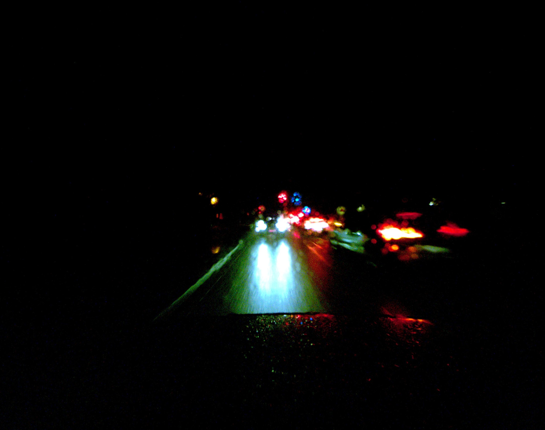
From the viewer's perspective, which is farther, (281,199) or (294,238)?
(281,199)

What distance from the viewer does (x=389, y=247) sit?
451cm

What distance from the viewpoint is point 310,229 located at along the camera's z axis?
44.6ft

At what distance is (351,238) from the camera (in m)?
6.38

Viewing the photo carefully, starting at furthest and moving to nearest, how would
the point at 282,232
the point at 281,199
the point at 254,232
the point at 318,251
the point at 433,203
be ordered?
the point at 433,203
the point at 281,199
the point at 254,232
the point at 282,232
the point at 318,251

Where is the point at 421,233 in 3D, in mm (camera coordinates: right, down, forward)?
(3227, 355, 4183)

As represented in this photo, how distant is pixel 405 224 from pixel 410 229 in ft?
0.50

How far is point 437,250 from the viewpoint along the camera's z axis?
421cm

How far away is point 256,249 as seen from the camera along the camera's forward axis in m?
9.64

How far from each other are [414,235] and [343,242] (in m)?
2.98

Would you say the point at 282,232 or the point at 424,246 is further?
the point at 282,232

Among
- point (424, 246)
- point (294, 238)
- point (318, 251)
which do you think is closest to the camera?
point (424, 246)

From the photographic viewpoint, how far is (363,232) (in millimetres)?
5858

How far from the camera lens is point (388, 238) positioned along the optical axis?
454 cm

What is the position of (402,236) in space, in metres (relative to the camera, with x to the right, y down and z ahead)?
(2.91, 0.44, 4.33)

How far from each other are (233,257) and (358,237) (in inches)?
191

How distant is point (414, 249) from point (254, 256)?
18.2 ft

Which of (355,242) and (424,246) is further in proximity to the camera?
(355,242)

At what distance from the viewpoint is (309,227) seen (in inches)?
536

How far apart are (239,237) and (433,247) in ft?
39.3

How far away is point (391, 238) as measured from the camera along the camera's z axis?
4.49m

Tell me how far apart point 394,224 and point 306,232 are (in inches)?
346

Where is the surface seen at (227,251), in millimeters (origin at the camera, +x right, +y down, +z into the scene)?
(-2091, 1538, 8648)
